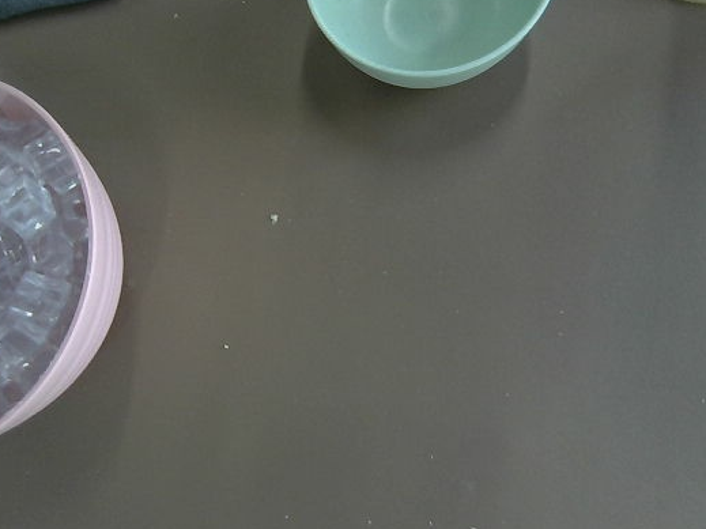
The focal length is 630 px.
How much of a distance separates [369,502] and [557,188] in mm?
205

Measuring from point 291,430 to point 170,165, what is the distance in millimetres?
181

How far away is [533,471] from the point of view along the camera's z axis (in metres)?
0.340

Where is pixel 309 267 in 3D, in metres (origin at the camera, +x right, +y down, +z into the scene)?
(-0.026, 0.002, 0.373)

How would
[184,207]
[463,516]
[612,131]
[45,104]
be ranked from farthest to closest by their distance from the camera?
[45,104] > [184,207] > [612,131] > [463,516]

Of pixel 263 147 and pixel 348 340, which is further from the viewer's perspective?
pixel 263 147

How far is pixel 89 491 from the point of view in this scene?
0.367 metres

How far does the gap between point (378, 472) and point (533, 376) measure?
0.329 ft

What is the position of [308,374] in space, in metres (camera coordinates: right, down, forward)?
(-0.026, 0.064, 0.363)

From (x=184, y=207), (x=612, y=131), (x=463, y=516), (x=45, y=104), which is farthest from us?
(x=45, y=104)

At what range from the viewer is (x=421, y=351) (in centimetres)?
35.7

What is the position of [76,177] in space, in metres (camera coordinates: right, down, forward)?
(-0.140, -0.044, 0.314)

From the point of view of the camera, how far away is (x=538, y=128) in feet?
1.213

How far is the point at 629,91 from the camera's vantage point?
0.367m

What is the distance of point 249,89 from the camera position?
15.62 inches

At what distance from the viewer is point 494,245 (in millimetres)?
362

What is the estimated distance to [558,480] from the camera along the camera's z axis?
1.108ft

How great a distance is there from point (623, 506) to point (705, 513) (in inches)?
1.55

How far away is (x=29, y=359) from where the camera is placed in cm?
31.7

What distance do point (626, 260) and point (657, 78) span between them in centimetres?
10.8

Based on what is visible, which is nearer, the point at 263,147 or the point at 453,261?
the point at 453,261

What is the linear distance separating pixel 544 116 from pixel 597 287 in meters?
0.104
